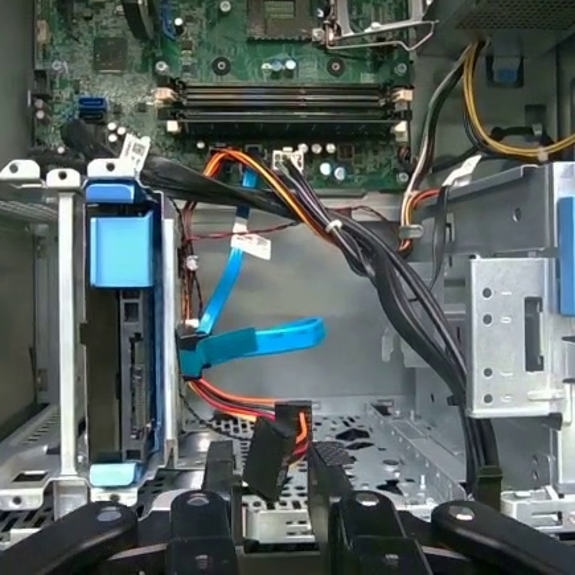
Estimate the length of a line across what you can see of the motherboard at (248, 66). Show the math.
Physical span: about 24.2 cm
Edge pixels: (36, 66), (410, 66)
Apparent span = 410 - 36 = 374 px
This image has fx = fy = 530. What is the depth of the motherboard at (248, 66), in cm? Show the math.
Depth = focal length * physical span / apparent span = 530 * 24.2 / 374 = 34.3 cm
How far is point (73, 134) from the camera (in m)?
0.288
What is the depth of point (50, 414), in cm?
29.1
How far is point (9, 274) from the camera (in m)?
0.301
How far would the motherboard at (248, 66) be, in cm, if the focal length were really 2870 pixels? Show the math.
Depth = focal length * physical span / apparent span = 2870 * 24.2 / 374 = 185.7 cm
